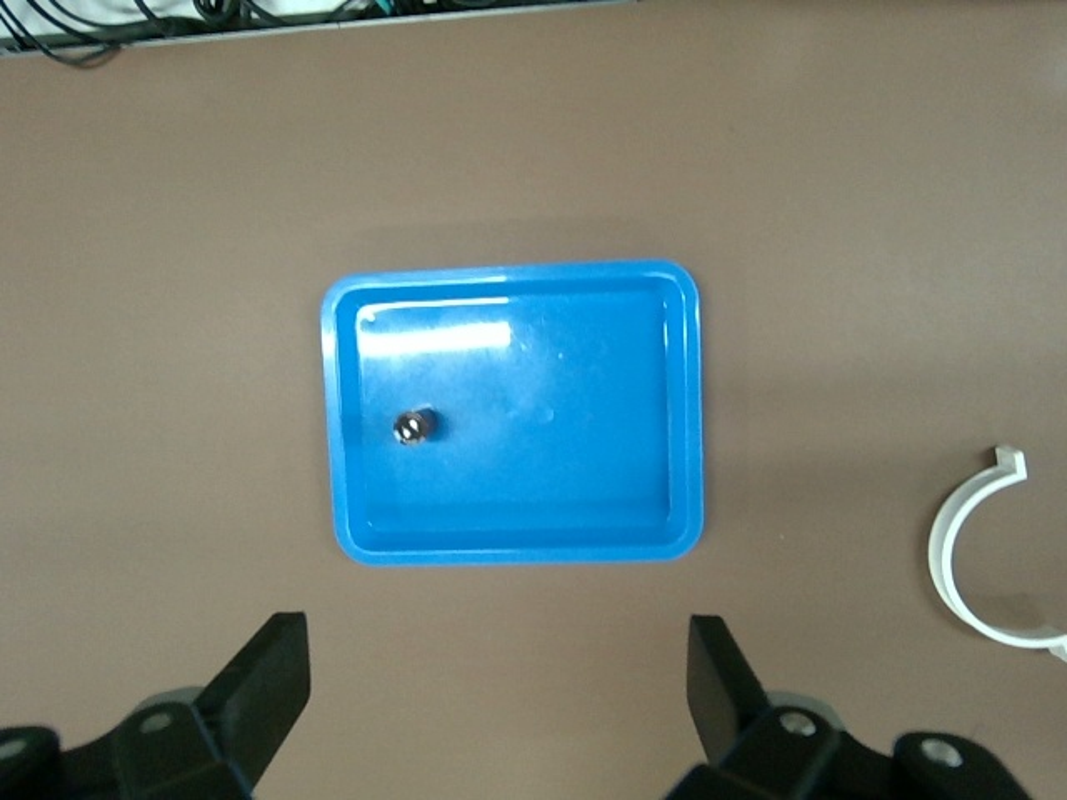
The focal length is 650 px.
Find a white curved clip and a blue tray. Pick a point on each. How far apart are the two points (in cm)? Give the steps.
White curved clip: pixel (1009, 470), depth ~ 56.1 cm
Blue tray: pixel (551, 379), depth ~ 59.4 cm
Gap across the image ~ 40.9 cm
Depth gap = 59.4 - 56.1 = 3.3 cm
Straight-line distance = sqrt(gap across the image**2 + depth gap**2) = sqrt(40.9**2 + 3.3**2) = 41.0 cm
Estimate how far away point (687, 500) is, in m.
0.573
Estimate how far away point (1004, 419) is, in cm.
57.8
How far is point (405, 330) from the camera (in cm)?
59.6
